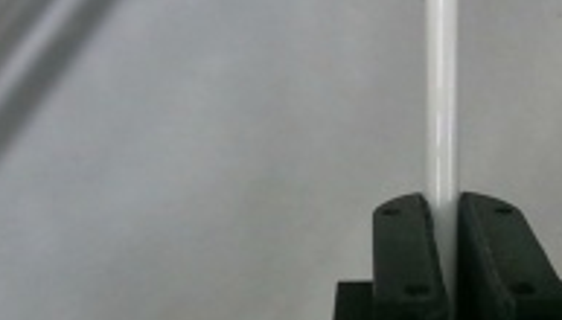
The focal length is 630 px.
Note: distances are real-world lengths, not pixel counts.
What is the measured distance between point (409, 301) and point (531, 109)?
0.314ft

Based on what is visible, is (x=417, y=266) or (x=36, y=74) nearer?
(x=417, y=266)

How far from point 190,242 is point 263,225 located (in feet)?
0.057

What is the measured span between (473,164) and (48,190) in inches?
3.98

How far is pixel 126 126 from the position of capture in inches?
6.22

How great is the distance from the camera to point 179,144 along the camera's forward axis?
6.16 inches

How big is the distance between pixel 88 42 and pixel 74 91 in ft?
0.041

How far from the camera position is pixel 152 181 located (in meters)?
0.156

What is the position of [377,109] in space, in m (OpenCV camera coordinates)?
(0.024, -0.013, 0.155)

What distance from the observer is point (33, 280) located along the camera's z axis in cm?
15.4

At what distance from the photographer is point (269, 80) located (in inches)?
6.21

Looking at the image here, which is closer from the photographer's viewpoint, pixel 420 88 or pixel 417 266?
pixel 417 266

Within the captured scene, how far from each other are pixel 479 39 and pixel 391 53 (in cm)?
2.3

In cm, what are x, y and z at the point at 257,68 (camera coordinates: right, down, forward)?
(-0.5, -2.2, 15.8)

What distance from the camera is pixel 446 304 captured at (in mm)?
75

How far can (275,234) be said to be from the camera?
0.152 meters

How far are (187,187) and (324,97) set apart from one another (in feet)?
0.129

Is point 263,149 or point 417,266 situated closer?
point 417,266

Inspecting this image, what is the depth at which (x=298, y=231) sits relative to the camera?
15.2 cm

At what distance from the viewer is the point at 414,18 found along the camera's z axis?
158mm

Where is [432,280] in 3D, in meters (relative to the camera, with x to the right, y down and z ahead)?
(0.020, 0.016, 0.079)
